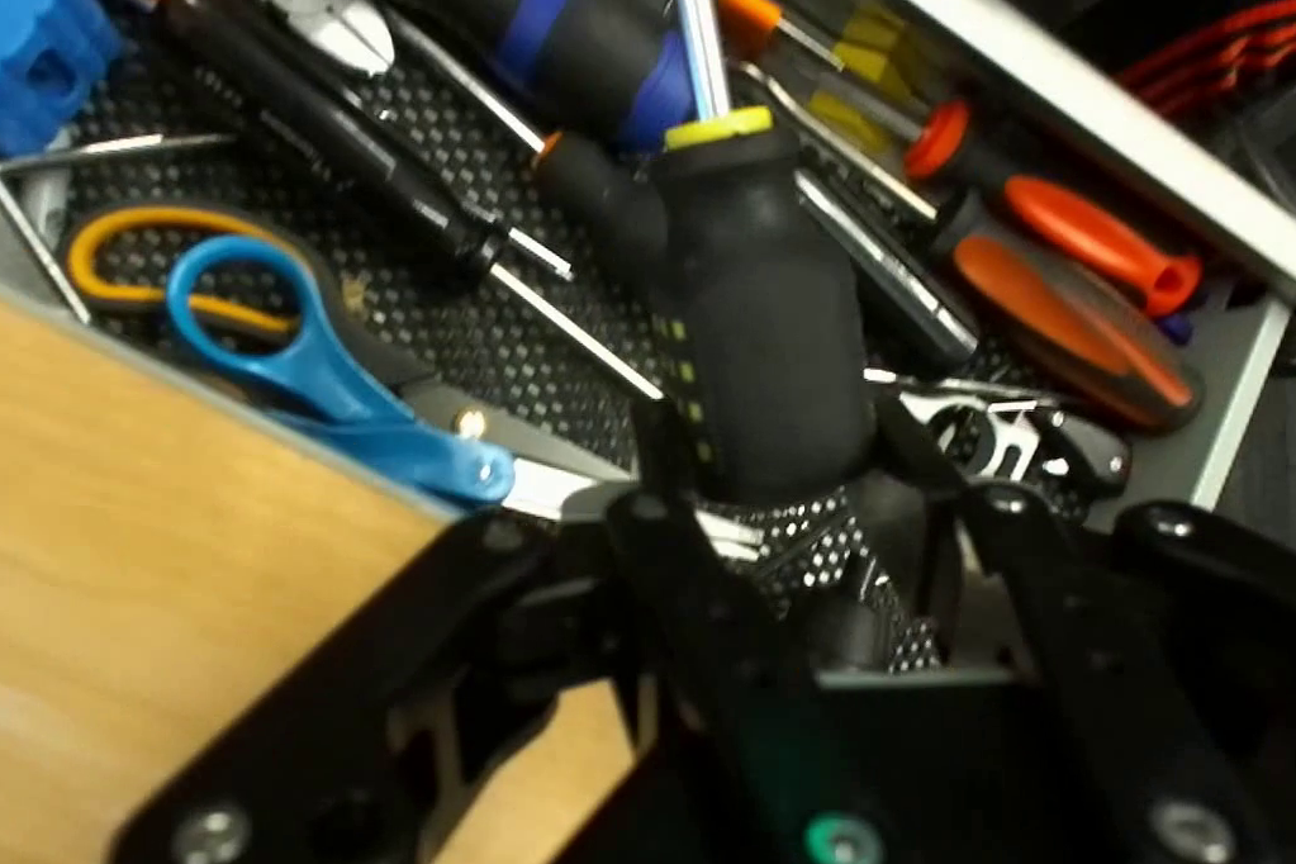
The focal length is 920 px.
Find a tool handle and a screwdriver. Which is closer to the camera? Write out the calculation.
Tool handle: at (1085, 335), depth ~ 34.3 cm
Screwdriver: at (290, 107), depth ~ 25.4 cm
Comparison: 25.4 < 34.3
Answer: screwdriver
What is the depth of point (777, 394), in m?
0.160
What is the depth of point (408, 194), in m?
0.269
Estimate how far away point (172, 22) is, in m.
0.244
